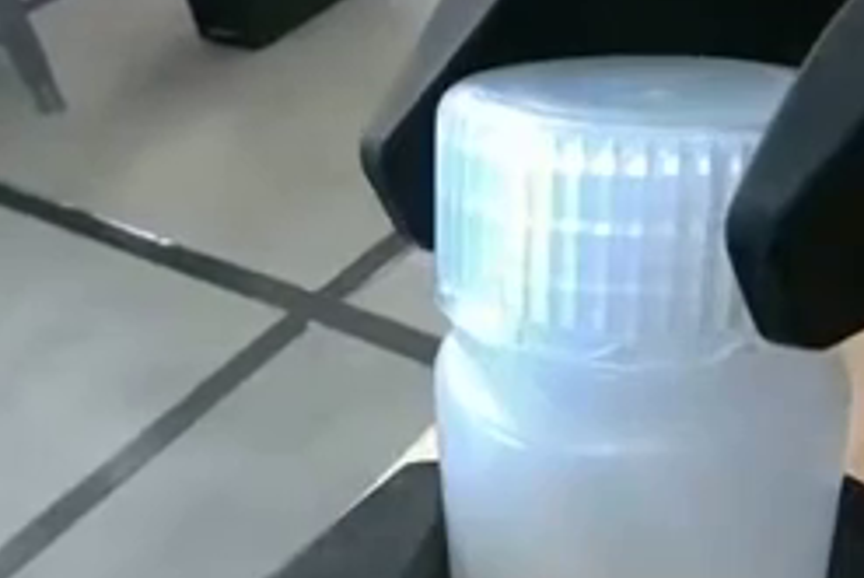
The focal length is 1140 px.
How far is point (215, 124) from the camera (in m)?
2.966
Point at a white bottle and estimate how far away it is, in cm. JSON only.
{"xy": [638, 425], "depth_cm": 8.3}
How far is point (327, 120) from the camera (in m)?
2.885
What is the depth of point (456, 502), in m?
0.092
